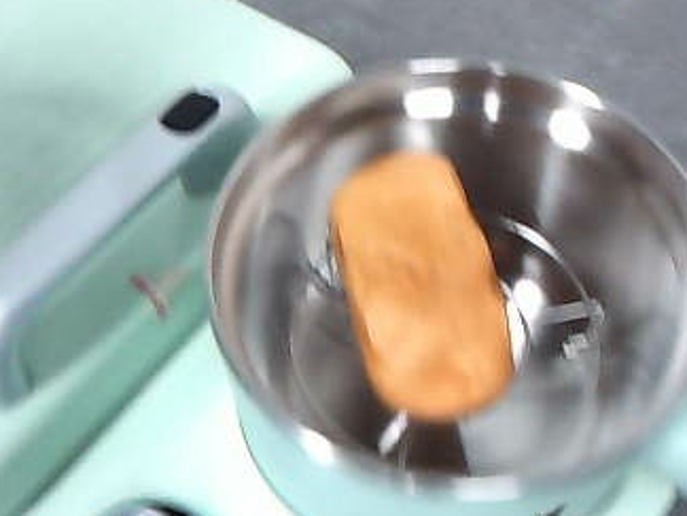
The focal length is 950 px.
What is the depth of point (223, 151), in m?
0.347
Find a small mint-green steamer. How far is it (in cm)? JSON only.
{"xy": [370, 508], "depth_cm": 27.9}
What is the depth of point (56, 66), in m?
0.401
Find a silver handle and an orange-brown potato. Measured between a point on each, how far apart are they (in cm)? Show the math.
Silver handle: at (83, 249), depth: about 31.2 cm
Orange-brown potato: at (420, 285), depth: about 28.8 cm
Difference in the image plane: about 10.9 cm
Depth difference = 31.2 - 28.8 = 2.4 cm
Straight-line distance = sqrt(difference in the image plane^2 + depth difference^2) = sqrt(10.9^2 + 2.4^2) = 11.2 cm
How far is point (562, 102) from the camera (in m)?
0.311
